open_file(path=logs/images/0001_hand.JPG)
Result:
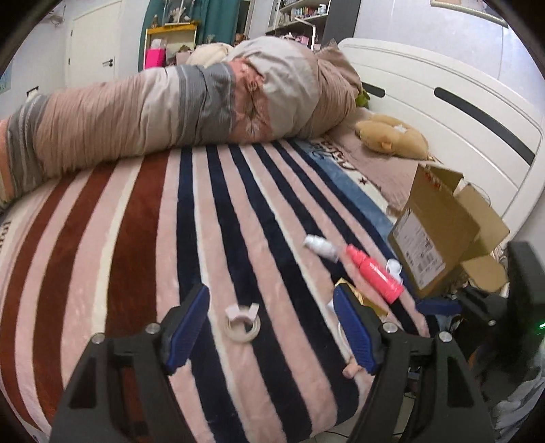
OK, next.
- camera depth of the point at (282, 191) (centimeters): 44
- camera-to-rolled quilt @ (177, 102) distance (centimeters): 40
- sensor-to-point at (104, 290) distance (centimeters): 20
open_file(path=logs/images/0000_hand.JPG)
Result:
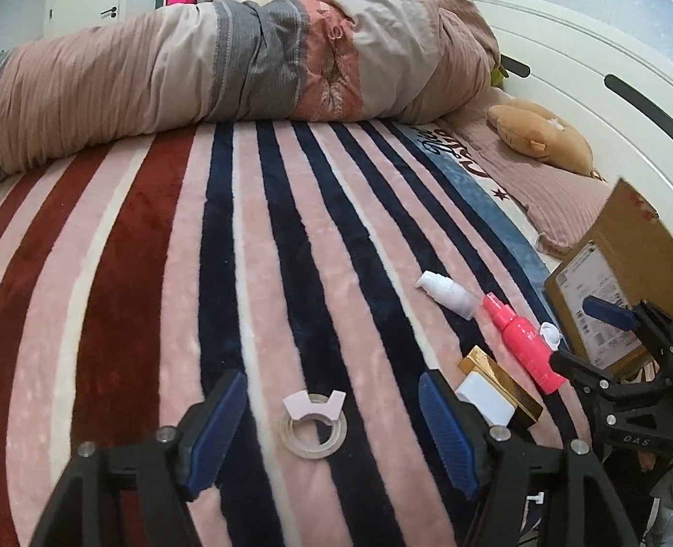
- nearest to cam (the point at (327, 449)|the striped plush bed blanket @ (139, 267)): point at (327, 449)
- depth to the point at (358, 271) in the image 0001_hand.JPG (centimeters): 31
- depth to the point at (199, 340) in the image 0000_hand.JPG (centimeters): 20
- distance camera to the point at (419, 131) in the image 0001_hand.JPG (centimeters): 68
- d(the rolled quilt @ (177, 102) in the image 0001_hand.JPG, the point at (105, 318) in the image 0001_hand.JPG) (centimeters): 47
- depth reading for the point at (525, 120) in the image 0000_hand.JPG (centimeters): 44
